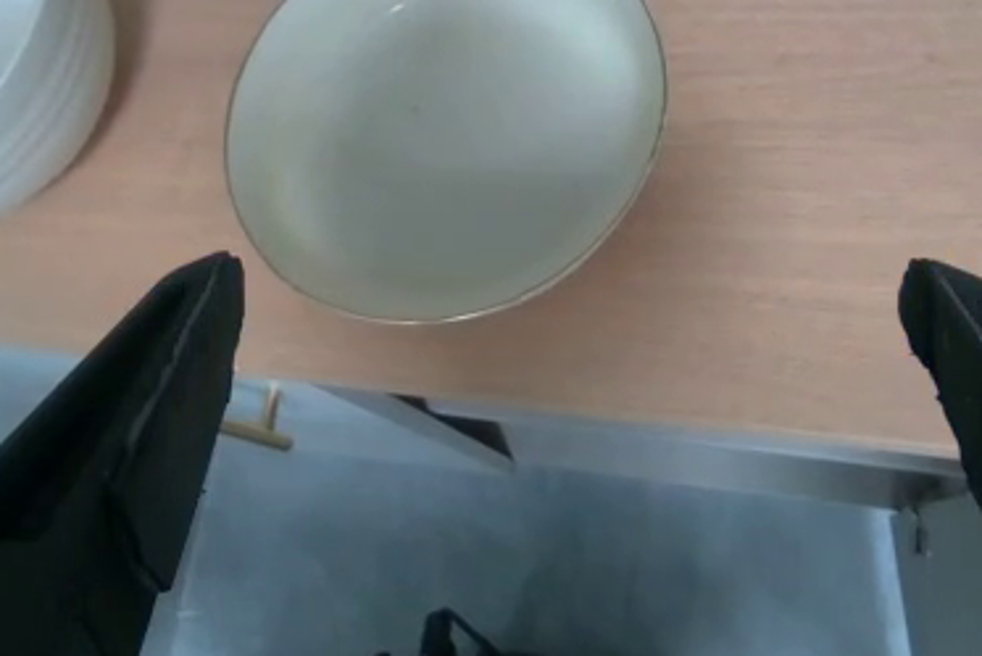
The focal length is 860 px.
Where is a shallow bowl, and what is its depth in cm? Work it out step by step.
Pixel: (443, 117)
Edge pixels: (227, 118), (664, 118)
Apparent span = 664 - 227 = 437 px
Physical span ≈ 14.3 cm
Distance = focal length * physical span / apparent span = 860 * 14.3 / 437 = 28.1 cm
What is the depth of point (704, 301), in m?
0.253
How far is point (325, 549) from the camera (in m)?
1.055
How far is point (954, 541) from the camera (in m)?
0.570
